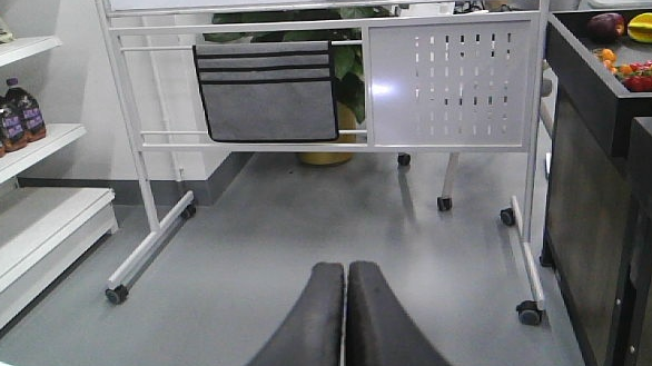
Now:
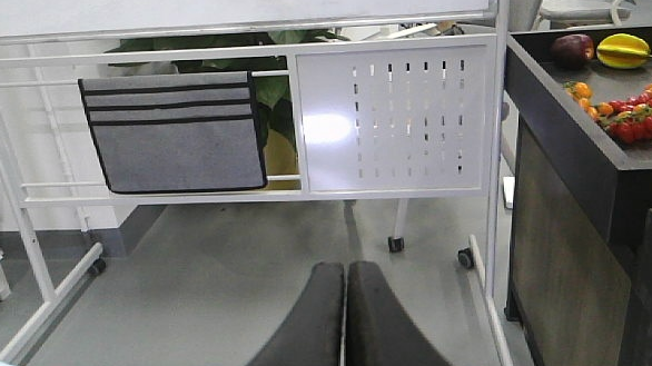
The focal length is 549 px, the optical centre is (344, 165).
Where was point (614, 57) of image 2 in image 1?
[642, 33]
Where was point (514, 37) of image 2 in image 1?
[556, 15]
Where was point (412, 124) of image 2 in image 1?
[463, 88]
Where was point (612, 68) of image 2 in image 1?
[640, 42]
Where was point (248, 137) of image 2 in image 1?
[326, 96]
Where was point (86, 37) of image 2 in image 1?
[201, 10]
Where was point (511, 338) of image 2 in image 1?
[544, 278]
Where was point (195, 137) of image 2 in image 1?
[282, 95]
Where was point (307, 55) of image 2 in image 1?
[378, 27]
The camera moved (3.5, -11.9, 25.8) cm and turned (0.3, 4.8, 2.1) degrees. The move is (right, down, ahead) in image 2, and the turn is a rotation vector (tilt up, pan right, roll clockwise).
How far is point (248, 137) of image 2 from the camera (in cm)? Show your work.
Same point in image 1: (326, 96)
Lens distortion: small
Corrected for the turn = (326, 96) rotated by (-0.3, -4.8, -2.1) degrees = (277, 100)
Shift in y = 100 − 137 = -37 px
Pixels from centre = 100 − 165 = -65 px
Depth = (focal length × move down − pixels from centre × move ahead) / shift = (549 × (-11.9) − (-65) × 25.8) / (-37) = (-6533.1 − (-1677)) / (-37) = -4856.1 / (-37) = 131.2 cm
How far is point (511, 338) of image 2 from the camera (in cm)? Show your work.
Same point in image 1: (544, 278)
Lens distortion: small
Corrected for the turn = (544, 278) rotated by (-0.3, -4.8, -2.1) degrees = (497, 272)
Shift in y = 272 − 338 = -66 px
Pixels from centre = 272 − 165 = 107 px
Depth = (focal length × move down − pixels from centre × move ahead) / shift = (549 × (-11.9) − 107 × 25.8) / (-66) = (-6533.1 − 2760.6) / (-66) = -9293.7 / (-66) = 140.8 cm
